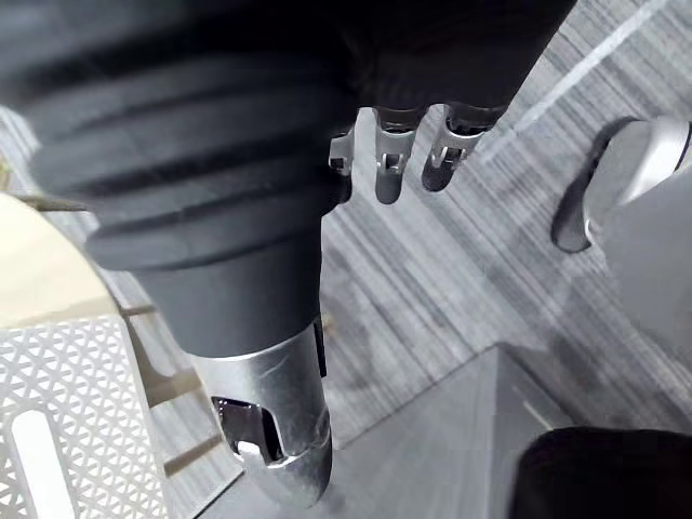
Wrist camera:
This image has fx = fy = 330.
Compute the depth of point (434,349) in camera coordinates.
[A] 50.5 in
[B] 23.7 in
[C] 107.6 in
B
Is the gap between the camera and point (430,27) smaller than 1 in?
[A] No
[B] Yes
A
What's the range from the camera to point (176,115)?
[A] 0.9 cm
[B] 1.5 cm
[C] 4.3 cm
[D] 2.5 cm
C
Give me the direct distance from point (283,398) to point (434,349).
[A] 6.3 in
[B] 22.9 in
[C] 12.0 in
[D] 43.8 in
B
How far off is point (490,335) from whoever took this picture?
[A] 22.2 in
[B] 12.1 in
A
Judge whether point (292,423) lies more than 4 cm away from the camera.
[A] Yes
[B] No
A
